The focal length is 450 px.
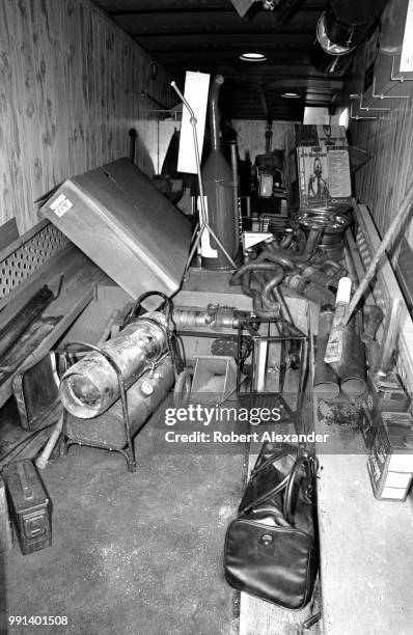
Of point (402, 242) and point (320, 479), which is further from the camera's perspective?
point (402, 242)

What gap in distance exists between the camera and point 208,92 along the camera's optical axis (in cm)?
401

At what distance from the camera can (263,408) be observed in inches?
126

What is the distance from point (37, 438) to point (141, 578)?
1.26 metres

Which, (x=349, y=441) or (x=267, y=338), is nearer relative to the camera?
(x=349, y=441)

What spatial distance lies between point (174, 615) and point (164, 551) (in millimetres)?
324

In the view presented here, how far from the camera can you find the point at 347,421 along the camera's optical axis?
2346 mm

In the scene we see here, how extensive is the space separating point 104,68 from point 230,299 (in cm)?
272

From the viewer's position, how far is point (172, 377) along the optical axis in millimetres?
3283

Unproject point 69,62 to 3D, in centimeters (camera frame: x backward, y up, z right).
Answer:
(-371, 209, -113)

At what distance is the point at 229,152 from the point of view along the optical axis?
4371 millimetres

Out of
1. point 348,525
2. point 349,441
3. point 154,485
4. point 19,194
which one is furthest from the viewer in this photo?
point 19,194

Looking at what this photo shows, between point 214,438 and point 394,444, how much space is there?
154cm

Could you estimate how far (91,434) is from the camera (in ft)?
8.73

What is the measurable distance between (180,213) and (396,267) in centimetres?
291

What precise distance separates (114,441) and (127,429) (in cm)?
13

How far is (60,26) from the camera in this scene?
3529 mm

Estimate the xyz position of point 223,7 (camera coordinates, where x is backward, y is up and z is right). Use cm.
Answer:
(-401, 274, 15)

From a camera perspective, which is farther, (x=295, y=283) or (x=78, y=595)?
(x=295, y=283)

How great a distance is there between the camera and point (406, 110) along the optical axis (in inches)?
116

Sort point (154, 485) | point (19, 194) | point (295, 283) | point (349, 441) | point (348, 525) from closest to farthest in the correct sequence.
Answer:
point (348, 525) < point (349, 441) < point (154, 485) < point (19, 194) < point (295, 283)

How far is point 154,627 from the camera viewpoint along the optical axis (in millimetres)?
1870

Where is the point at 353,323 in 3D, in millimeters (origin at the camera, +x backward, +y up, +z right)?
(-2641, -33, 856)
